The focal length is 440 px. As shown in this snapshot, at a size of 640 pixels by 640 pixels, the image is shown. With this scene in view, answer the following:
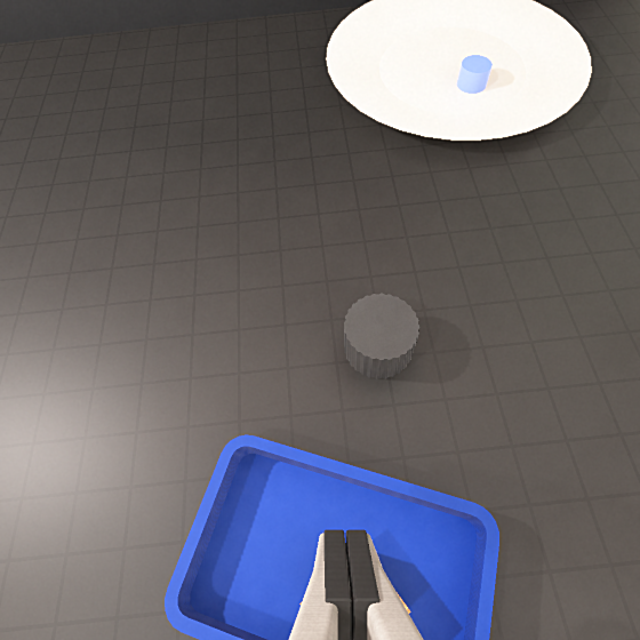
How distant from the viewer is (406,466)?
0.268m

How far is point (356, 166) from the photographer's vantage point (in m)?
0.390

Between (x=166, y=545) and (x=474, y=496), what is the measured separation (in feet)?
0.591

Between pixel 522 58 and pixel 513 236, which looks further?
pixel 522 58

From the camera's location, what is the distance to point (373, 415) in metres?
0.284

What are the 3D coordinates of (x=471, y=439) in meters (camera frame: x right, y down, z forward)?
(0.094, 0.074, 0.274)

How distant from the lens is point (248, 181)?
0.388 metres

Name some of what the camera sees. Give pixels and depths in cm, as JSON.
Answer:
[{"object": "tray", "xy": [282, 524], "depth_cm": 25.3}, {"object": "cylinder", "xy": [473, 73], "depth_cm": 40.5}, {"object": "cap", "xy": [380, 335], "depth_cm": 27.5}, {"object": "plate", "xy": [428, 50], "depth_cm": 45.8}]

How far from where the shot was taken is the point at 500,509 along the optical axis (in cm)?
25.4

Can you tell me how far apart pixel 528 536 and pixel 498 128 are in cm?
31.7

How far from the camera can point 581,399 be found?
0.925 feet

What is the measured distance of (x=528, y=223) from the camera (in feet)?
1.150

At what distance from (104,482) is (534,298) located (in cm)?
31.2

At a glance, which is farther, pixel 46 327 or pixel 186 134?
pixel 186 134

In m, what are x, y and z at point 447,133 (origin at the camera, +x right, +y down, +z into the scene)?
(0.109, -0.160, 0.379)

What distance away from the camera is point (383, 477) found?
0.243 m

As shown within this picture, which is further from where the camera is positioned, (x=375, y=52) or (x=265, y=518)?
(x=375, y=52)

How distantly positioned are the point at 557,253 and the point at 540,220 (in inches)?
1.30
